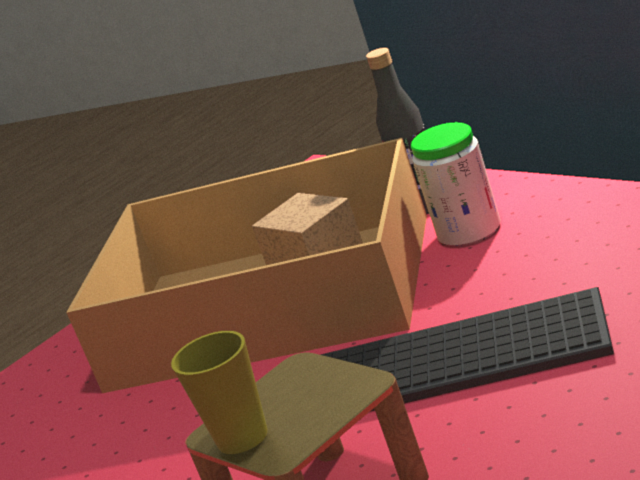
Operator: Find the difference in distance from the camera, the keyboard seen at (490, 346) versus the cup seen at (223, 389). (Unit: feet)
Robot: 0.9
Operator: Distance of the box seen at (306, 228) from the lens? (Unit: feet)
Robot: 6.0
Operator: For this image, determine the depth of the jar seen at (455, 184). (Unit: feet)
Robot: 5.9
